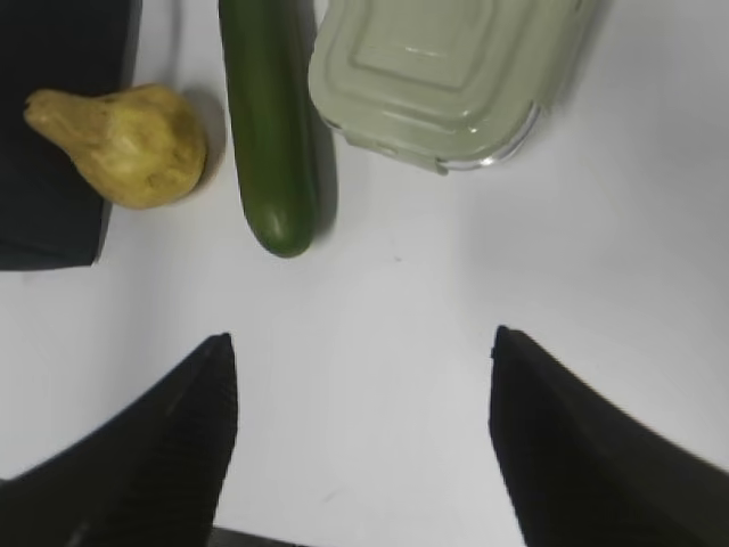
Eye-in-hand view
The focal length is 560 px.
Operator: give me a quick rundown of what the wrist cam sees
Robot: A white tabletop with a yellowish pear, a long green cucumber-like vegetable and a pale green lidded container near the top. A black object sits at the upper left, partly out of frame. Two dark gripper fingers come in from the bottom, with nothing held between them.
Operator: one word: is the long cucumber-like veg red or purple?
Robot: Green
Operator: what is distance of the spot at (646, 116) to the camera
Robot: 0.238 m
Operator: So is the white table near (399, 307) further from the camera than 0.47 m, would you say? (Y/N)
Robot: N
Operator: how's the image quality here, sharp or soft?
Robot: It's a bit soft and low-res, but the main objects are still easy to make out.
